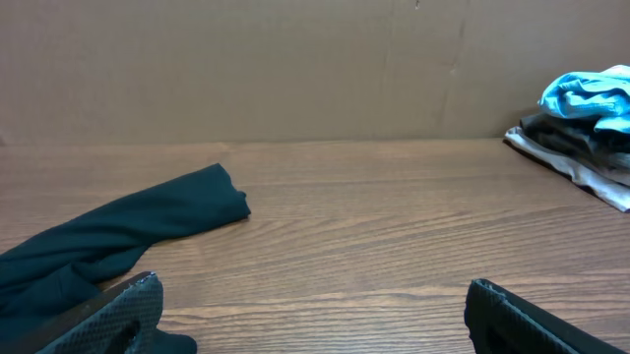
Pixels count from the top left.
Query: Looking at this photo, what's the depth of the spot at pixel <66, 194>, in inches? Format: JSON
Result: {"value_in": 17.2}
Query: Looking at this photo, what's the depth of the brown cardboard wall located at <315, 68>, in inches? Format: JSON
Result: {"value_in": 22.4}
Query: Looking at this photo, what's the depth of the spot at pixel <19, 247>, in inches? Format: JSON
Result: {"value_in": 11.7}
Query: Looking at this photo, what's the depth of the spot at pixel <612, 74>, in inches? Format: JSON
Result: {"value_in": 21.7}
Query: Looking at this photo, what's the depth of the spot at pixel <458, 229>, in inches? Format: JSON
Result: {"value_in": 16.0}
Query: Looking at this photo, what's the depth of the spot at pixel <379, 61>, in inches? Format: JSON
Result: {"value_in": 22.9}
